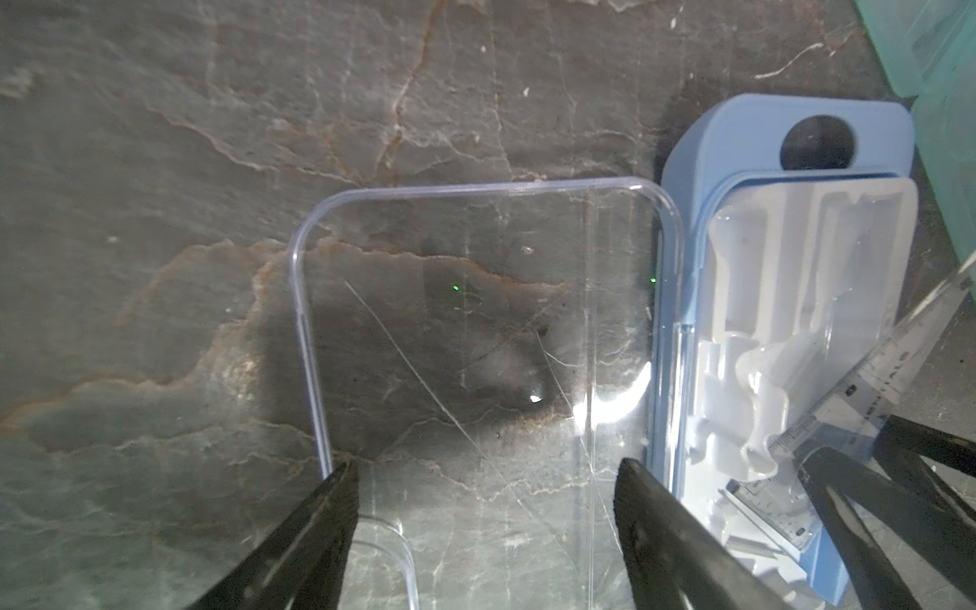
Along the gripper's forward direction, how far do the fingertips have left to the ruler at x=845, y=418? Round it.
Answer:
Around 3 centimeters forward.
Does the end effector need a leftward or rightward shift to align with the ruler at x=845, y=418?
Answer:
Right, no doubt.
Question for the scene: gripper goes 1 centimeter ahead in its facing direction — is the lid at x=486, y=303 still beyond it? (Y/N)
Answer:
Y.
